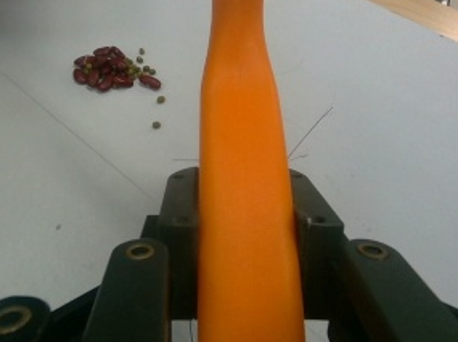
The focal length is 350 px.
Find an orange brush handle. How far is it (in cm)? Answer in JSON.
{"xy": [249, 309], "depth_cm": 7.2}
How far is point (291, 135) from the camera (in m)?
0.24
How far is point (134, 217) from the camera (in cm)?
19.8
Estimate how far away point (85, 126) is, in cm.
23.0
